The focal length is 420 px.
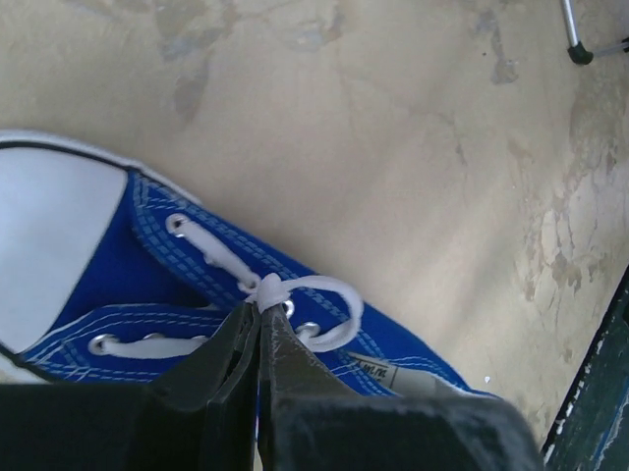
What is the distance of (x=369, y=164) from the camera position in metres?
0.253

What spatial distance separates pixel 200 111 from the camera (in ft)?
0.645

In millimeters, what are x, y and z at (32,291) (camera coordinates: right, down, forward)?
(-89, 18, 126)

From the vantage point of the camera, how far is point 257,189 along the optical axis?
212 millimetres

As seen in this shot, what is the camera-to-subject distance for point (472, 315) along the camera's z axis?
0.304 m

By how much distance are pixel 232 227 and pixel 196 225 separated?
0.018 m

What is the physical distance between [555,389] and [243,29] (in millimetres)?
364

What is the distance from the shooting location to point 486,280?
1.026 ft

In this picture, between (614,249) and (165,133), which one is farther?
(614,249)

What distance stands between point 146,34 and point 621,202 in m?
0.447

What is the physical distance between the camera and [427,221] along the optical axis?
280 millimetres

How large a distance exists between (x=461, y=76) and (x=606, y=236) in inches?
9.15

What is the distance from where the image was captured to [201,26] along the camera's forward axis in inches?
7.77

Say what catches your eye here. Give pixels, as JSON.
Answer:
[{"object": "white lace", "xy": [278, 289]}]

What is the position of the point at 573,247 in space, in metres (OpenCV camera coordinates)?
(0.223, 0.011, 0.379)

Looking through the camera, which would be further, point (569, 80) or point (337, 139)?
point (569, 80)

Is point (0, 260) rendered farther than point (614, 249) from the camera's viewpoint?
No

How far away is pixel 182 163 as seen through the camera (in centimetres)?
19.2
